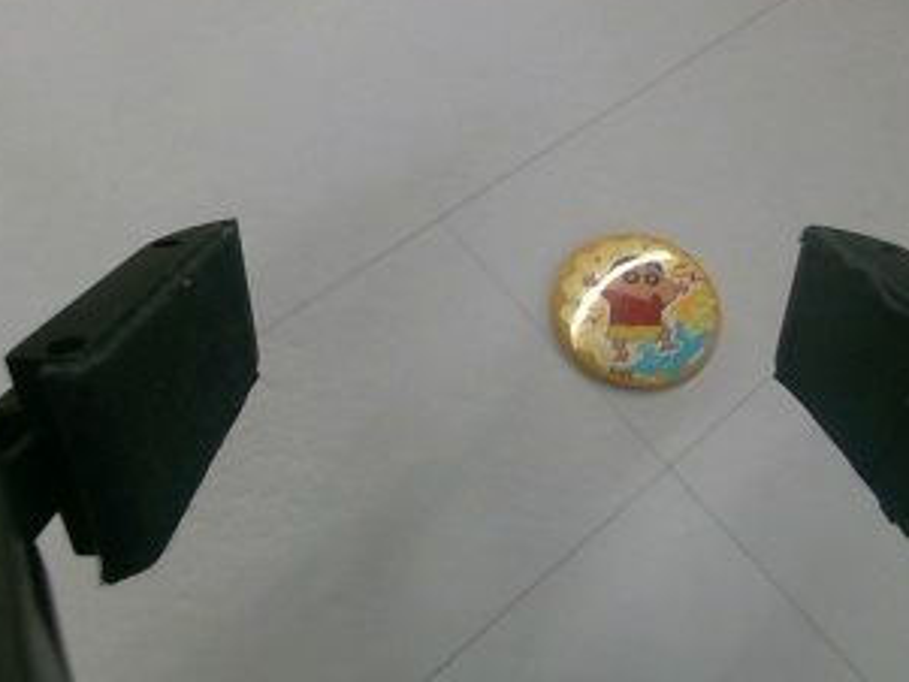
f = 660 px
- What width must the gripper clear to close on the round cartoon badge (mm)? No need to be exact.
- 43 mm.
